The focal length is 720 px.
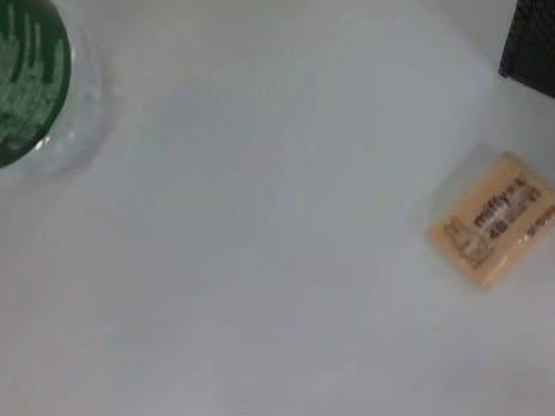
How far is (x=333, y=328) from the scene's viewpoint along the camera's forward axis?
208 millimetres

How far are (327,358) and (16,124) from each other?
105 millimetres

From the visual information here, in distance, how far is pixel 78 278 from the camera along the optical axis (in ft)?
0.74

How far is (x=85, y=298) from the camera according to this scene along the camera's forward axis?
0.739 feet

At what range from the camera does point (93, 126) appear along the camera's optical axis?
0.22m

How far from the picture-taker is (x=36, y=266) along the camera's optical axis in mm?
230

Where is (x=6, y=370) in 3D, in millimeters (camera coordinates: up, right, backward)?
(-49, -82, -227)

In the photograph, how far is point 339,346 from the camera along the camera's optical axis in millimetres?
207

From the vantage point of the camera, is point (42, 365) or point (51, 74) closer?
point (51, 74)

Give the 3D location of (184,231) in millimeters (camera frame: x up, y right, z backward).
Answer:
(-7, -28, -221)

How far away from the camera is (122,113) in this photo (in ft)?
0.76

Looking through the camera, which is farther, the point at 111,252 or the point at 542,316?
the point at 111,252

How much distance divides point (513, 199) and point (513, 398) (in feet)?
0.18

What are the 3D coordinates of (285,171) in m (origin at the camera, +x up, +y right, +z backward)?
(0.011, 0.003, -0.217)

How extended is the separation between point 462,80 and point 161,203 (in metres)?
0.10

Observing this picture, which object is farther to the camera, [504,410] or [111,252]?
[111,252]

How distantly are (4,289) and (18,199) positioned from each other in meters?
0.03

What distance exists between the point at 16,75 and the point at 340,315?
4.21 inches

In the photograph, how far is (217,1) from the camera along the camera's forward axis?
0.23 m

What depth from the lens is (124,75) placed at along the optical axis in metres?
0.23

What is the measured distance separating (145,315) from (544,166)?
0.12 meters
